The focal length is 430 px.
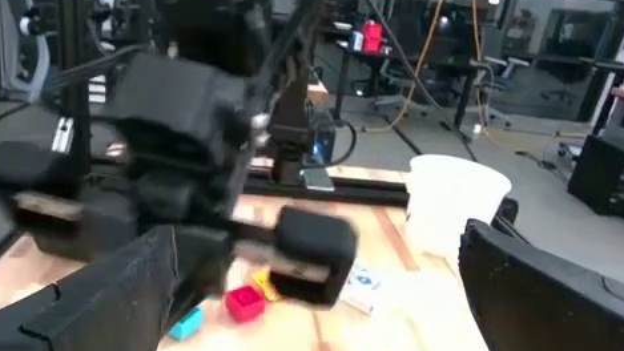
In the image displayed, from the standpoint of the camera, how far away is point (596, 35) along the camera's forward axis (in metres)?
4.784

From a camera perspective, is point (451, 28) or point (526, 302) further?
point (451, 28)

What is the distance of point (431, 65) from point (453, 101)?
558 mm

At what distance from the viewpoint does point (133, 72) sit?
0.177 meters

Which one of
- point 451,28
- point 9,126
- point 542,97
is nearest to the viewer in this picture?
point 9,126

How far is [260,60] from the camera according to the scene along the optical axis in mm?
232

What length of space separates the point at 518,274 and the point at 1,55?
3.948 m

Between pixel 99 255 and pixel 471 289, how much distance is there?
0.166 m

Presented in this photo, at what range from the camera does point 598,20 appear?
4722mm

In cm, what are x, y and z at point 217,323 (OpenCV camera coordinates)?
(-10.2, 15.8, 45.6)

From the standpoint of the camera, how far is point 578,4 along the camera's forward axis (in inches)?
182.56

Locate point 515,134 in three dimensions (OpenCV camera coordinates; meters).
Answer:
(2.153, -0.432, 4.726)

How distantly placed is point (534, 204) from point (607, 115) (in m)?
1.292

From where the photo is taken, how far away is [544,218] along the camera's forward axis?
2860 mm

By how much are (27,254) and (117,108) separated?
446mm

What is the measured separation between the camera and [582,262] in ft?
7.831

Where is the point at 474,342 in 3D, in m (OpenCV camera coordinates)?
(0.181, 0.187, 0.495)

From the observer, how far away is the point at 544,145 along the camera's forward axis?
4325 mm

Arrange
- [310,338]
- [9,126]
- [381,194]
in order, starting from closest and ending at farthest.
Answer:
[310,338] → [381,194] → [9,126]

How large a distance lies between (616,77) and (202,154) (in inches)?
172.66

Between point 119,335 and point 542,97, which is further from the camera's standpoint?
point 542,97

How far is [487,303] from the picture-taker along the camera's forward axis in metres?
0.095

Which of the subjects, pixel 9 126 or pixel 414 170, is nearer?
pixel 414 170
